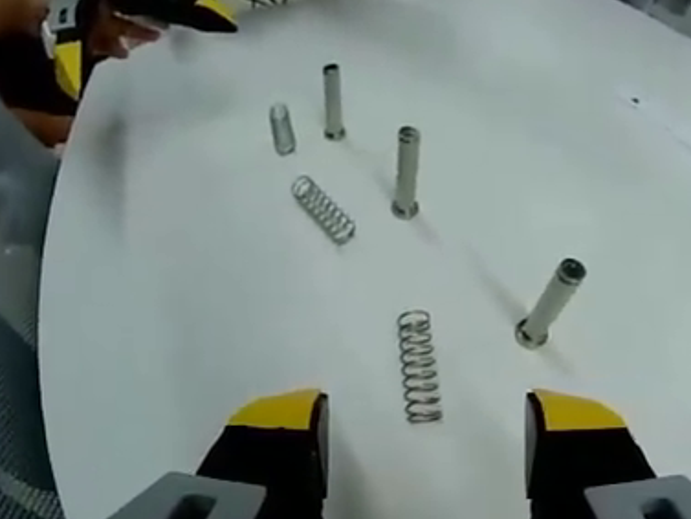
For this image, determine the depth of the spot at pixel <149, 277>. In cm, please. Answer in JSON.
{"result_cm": 21.6}
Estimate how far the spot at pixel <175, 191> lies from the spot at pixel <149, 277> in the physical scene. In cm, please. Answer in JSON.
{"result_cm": 7.4}
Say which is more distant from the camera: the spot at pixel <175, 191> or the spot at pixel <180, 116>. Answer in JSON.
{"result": "spot at pixel <180, 116>"}
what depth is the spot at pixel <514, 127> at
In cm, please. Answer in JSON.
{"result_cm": 28.4}
